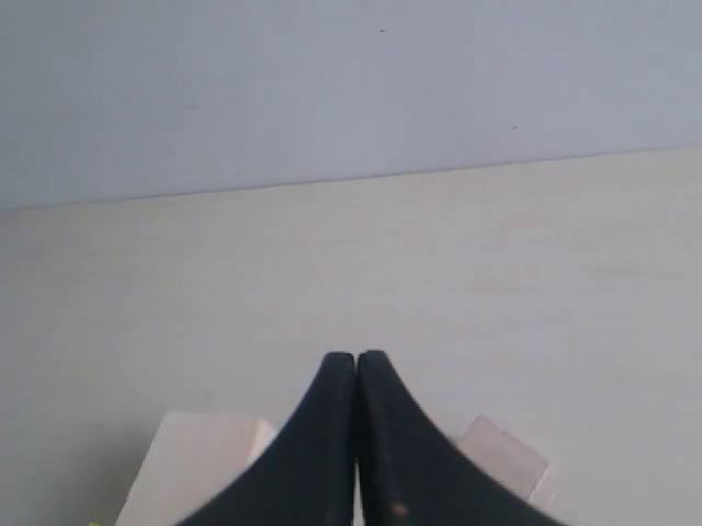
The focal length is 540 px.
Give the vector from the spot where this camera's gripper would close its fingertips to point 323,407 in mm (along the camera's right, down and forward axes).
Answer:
(-6, -6, -29)

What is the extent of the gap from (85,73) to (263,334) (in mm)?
361

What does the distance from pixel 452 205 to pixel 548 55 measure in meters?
0.16

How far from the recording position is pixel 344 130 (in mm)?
571

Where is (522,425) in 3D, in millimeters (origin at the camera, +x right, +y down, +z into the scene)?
(119, 126, 374)

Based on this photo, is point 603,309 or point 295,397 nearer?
point 603,309

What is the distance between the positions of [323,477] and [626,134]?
50.3 centimetres

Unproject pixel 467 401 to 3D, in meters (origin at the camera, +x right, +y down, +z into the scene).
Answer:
(0.087, 0.117, 0.399)

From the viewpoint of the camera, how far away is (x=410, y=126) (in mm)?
542

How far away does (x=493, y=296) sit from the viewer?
45.0 cm

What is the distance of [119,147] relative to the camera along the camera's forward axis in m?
0.69

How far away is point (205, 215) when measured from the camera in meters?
0.68

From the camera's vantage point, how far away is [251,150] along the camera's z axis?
24.91 inches

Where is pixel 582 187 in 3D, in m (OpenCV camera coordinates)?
(0.212, -0.049, 0.494)

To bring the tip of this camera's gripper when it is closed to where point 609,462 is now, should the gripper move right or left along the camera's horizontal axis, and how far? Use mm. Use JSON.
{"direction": "right", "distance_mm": 161}

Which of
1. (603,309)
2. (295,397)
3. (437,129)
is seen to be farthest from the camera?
(437,129)

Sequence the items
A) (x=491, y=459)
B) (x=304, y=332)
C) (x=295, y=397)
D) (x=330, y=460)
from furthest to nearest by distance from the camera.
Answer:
(x=304, y=332), (x=295, y=397), (x=491, y=459), (x=330, y=460)

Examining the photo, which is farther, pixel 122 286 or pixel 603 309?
pixel 122 286

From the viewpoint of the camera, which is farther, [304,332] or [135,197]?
[135,197]

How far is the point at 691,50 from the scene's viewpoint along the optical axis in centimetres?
41.6

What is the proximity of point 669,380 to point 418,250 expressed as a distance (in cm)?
22.7

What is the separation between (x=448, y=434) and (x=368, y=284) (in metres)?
0.16

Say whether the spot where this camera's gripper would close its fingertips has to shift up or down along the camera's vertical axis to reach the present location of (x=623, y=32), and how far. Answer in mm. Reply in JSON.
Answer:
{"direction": "up", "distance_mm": 195}

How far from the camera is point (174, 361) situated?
1.745 feet

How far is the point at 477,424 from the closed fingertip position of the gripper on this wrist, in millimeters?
241

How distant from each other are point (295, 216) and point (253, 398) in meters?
0.22

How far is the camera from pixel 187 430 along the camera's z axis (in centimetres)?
37.2
